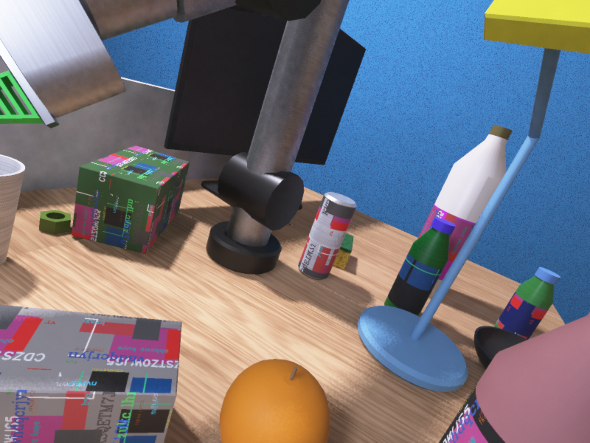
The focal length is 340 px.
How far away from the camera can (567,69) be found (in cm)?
205.7

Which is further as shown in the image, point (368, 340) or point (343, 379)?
point (368, 340)

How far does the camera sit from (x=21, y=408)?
17.0 centimetres

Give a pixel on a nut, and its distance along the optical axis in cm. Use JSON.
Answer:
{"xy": [54, 221], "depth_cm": 42.1}

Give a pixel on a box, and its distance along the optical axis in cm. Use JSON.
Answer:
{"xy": [128, 198], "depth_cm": 42.0}

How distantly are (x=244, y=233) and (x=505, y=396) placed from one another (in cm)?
36.8

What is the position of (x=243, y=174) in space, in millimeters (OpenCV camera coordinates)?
(-71, -64, 462)

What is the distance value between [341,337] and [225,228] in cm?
23.3

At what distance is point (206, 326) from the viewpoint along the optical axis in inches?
14.11

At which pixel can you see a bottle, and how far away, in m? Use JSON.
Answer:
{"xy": [529, 304], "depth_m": 0.527}

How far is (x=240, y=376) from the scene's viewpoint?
0.241 metres

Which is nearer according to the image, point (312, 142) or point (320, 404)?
point (320, 404)

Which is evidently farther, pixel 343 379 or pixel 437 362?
pixel 437 362

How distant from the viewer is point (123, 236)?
437mm

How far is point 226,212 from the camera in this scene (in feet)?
2.251

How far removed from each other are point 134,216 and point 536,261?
2.642m

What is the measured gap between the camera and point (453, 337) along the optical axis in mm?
513

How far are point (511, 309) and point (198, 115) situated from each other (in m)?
0.620

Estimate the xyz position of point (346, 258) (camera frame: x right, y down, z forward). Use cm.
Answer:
(9.1, 6.5, 60.1)

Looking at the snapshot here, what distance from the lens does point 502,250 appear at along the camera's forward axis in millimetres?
2372
